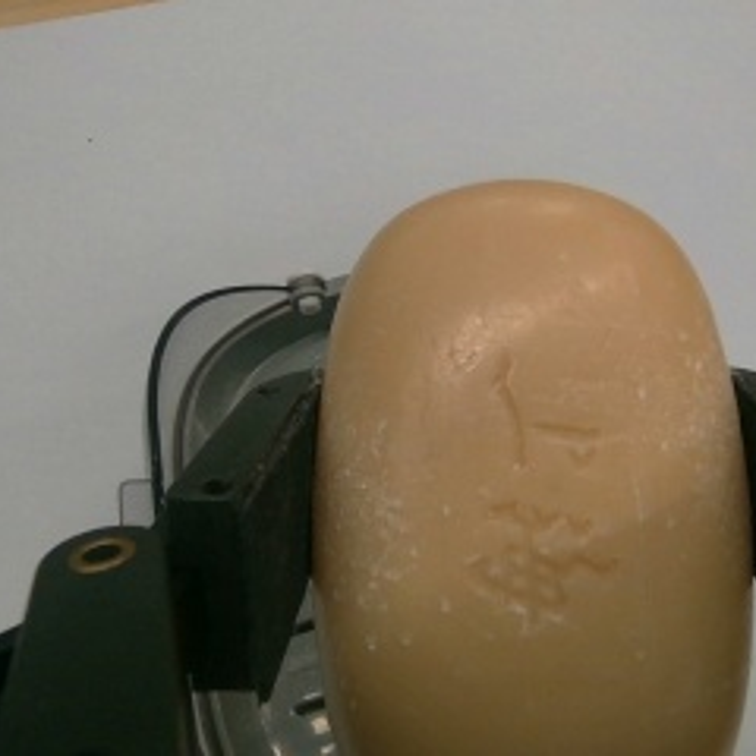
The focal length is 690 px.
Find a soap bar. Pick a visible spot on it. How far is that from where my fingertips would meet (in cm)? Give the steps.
Where the fingertips would meet: pixel (509, 423), depth: about 11.4 cm
Soap bar: pixel (530, 546), depth: about 7.3 cm
Forward = object depth - fingertip depth = 7.3 - 11.4 = -4.1 cm
Right of the fingertips: about -0.1 cm
Down from the fingertips: about 1.1 cm
Total distance = sqrt(forward^2 + right^2 + down^2) = sqrt((-4.1)^2 + (-0.1)^2 + 1.1^2) = 4.2 cm
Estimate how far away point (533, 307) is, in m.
0.082
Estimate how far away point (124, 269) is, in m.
0.233
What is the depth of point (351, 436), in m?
0.082
